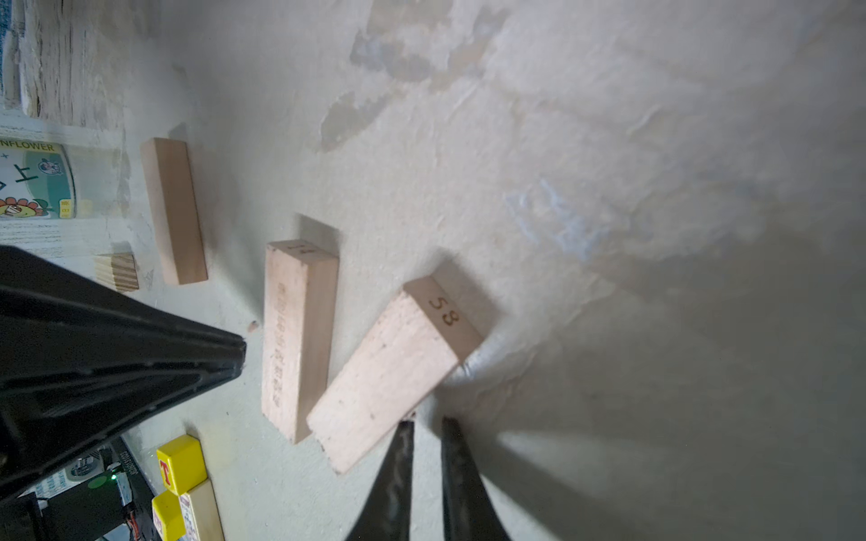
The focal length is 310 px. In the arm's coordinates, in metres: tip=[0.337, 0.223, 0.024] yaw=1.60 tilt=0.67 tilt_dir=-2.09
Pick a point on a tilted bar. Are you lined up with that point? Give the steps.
Tilted bar: pixel (393, 370)
Going straight down, the gripper lands at: (437, 427)
Offset right in the picture: about -0.005 m
Offset up in the picture: about 0.024 m
Picture right, in the arm's axes = (cos(yaw), sin(yaw)) = (cos(1.60), sin(1.60)) = (-0.029, 1.000)
Picture up, in the arm's axes = (-sin(yaw), cos(yaw)) = (-1.000, -0.029)
Move = offset right * picture right + offset up * picture up = -0.005 * (-0.029, 1.000) + 0.024 * (-1.000, -0.029) = (-0.024, -0.006) m
Target = tip + move = (0.337, 0.223) + (-0.024, -0.006) = (0.313, 0.217) m
Distance to move = sqrt((-0.024)^2 + (-0.006)^2) = 0.025 m
Lined up (within 0.02 m)? 0.025 >= 0.02, so no
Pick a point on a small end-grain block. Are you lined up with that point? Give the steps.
Small end-grain block: pixel (117, 272)
Going straight down, the gripper lands at: (437, 427)
Offset right in the picture: about -0.302 m
Offset up in the picture: about 0.025 m
Picture right, in the arm's axes = (cos(yaw), sin(yaw)) = (cos(1.60), sin(1.60)) = (-0.029, 1.000)
Picture up, in the arm's axes = (-sin(yaw), cos(yaw)) = (-1.000, -0.029)
Move = offset right * picture right + offset up * picture up = -0.302 * (-0.029, 1.000) + 0.025 * (-1.000, -0.029) = (-0.016, -0.303) m
Target = tip + move = (0.337, 0.223) + (-0.016, -0.303) = (0.321, -0.080) m
Distance to move = sqrt((-0.016)^2 + (-0.303)^2) = 0.303 m
Lined up (within 0.02 m)? 0.303 >= 0.02, so no
